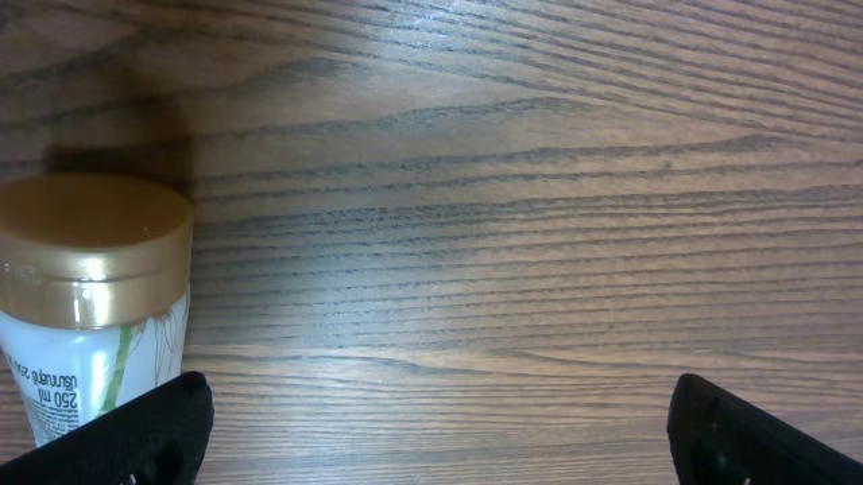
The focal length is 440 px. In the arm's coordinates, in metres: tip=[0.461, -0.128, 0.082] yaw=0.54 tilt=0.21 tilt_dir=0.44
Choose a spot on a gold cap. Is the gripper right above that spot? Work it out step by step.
Gold cap: pixel (95, 227)
Spot straight below the gripper: (385, 227)
Gap right in the image ≈ -0.081 m
Gap up in the image ≈ 0.024 m
Image right, in the arm's axes = (cos(yaw), sin(yaw)) = (cos(0.54), sin(0.54)) = (0.858, 0.514)
Image up, in the arm's axes = (-sin(yaw), cos(yaw)) = (-0.514, 0.858)
Move = gap right · image right + gap up · image up = -0.081 · (0.858, 0.514) + 0.024 · (-0.514, 0.858) = (-0.082, -0.021) m
New position = tip + move = (0.461, -0.128) + (-0.082, -0.021) = (0.379, -0.149) m
Length of the move = √((-0.082)² + (-0.021)²) = 0.085 m
Lined up (within 0.02 m)? 0.085 ≥ 0.02, so no
